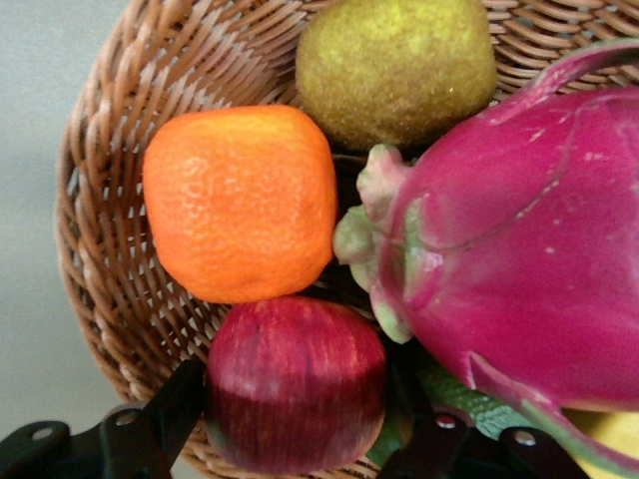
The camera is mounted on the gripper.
the orange fruit seen at (238, 179) grasp width: 6.2 centimeters
nearer item, the dragon fruit seen at (491, 249) vs the orange fruit seen at (238, 179): The dragon fruit
the red apple distance to camera: 12.3 centimeters
